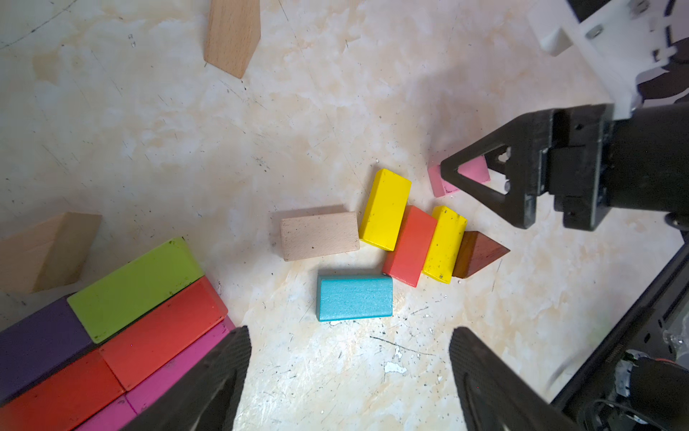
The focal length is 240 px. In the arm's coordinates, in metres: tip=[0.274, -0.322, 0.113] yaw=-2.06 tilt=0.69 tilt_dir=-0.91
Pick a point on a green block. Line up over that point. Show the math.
Green block: pixel (123, 295)
Going straight down, the gripper lands at: (306, 295)
Error right in the image ≈ -0.112 m
Error up in the image ≈ 0.010 m
Image right, in the arm's axes = (cos(yaw), sin(yaw)) = (cos(-2.06), sin(-2.06)) = (-0.470, -0.883)
Image up, in the arm's axes = (-sin(yaw), cos(yaw)) = (0.883, -0.470)
Move = error right × image right + error up × image up = -0.112 × (-0.470, -0.883) + 0.010 × (0.883, -0.470) = (0.061, 0.094) m
New position = tip + move = (0.274, -0.322) + (0.061, 0.094) = (0.335, -0.228) m
Distance to move = √(0.061² + 0.094²) = 0.112 m
Already lined up (within 0.02 m)? 0.112 ≥ 0.02, so no
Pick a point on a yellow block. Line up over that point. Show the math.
Yellow block: pixel (386, 205)
Going straight down, the gripper lands at: (306, 295)
Error right in the image ≈ 0.063 m
Error up in the image ≈ 0.066 m
Image right, in the arm's axes = (cos(yaw), sin(yaw)) = (cos(-2.06), sin(-2.06)) = (-0.470, -0.883)
Image up, in the arm's axes = (-sin(yaw), cos(yaw)) = (0.883, -0.470)
Move = error right × image right + error up × image up = 0.063 × (-0.470, -0.883) + 0.066 × (0.883, -0.470) = (0.029, -0.087) m
New position = tip + move = (0.274, -0.322) + (0.029, -0.087) = (0.303, -0.409) m
Distance to move = √(0.029² + (-0.087)²) = 0.092 m
Already lined up (within 0.02 m)? 0.092 ≥ 0.02, so no
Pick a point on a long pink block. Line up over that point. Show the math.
Long pink block: pixel (159, 382)
Going straight down, the gripper lands at: (306, 295)
Error right in the image ≈ -0.090 m
Error up in the image ≈ -0.039 m
Image right, in the arm's axes = (cos(yaw), sin(yaw)) = (cos(-2.06), sin(-2.06)) = (-0.470, -0.883)
Image up, in the arm's axes = (-sin(yaw), cos(yaw)) = (0.883, -0.470)
Move = error right × image right + error up × image up = -0.090 × (-0.470, -0.883) + (-0.039) × (0.883, -0.470) = (0.008, 0.098) m
New position = tip + move = (0.274, -0.322) + (0.008, 0.098) = (0.282, -0.224) m
Distance to move = √(0.008² + 0.098²) = 0.098 m
Already lined up (within 0.02 m)? 0.098 ≥ 0.02, so no
